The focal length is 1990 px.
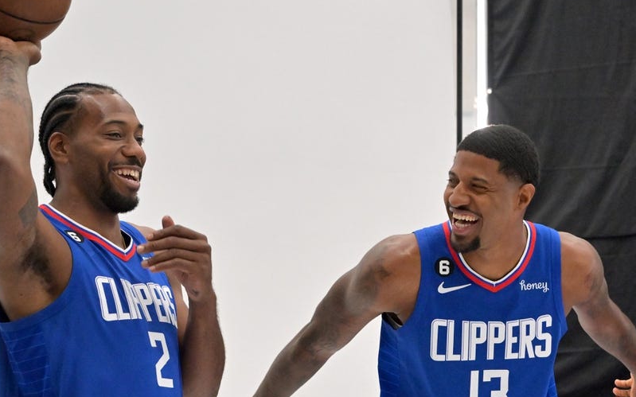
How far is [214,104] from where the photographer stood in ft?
32.6

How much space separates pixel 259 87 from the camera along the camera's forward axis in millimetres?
10146

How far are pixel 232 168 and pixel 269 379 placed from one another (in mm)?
3268

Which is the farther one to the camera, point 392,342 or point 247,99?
point 247,99

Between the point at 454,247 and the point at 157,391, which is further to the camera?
the point at 454,247

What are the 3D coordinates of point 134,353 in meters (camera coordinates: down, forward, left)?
(0.37, 4.81, 0.44)

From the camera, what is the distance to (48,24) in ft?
15.8

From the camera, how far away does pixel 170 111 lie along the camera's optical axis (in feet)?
32.0

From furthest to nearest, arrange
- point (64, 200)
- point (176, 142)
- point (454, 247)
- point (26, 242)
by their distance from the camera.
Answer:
1. point (176, 142)
2. point (454, 247)
3. point (64, 200)
4. point (26, 242)

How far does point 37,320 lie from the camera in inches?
179

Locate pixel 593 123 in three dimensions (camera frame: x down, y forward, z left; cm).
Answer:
(-39, 1051, -145)

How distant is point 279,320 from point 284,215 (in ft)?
1.77

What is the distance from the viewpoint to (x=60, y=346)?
461 centimetres

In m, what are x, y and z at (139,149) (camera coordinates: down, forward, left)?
(-0.13, 5.28, 0.47)

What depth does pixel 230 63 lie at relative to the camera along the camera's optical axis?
10.0m

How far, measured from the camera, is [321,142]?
10.4 m

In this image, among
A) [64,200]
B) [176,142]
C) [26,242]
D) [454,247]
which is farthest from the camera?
[176,142]

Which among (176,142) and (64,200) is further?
(176,142)

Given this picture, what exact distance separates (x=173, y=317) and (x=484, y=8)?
668cm

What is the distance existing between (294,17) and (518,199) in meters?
3.96

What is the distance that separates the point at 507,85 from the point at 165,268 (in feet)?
21.4

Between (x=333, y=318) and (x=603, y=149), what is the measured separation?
163 inches

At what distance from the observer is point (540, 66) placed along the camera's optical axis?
35.9 ft
